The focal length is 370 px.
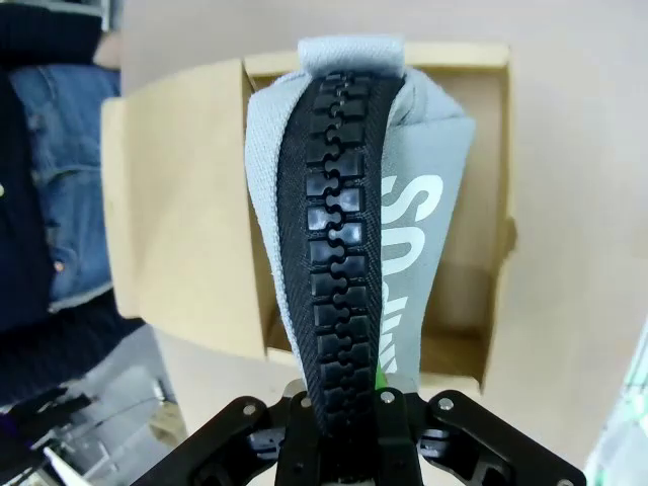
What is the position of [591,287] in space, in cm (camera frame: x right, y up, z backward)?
(24.2, -3.5, -27.0)

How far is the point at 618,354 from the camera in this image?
27.3cm

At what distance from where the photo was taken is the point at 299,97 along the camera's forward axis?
0.270ft

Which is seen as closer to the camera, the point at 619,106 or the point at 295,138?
the point at 295,138

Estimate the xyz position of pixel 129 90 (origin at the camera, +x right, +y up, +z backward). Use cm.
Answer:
(-24.5, 19.7, -38.3)

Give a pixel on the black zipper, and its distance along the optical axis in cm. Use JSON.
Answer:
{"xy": [339, 232], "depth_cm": 7.9}

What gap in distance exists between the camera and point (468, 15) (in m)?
0.245

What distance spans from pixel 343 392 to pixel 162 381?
2216 mm

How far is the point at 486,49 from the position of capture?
0.600ft

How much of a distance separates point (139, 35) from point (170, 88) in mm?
183

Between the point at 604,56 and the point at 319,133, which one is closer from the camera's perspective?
the point at 319,133

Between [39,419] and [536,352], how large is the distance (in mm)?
3231

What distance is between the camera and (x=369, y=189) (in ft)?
0.255

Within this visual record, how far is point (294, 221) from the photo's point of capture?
0.262 ft

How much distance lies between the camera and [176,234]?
1.004 ft

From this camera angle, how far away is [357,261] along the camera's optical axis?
0.081m

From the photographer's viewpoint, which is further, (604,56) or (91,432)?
(91,432)

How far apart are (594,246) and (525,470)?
0.897ft
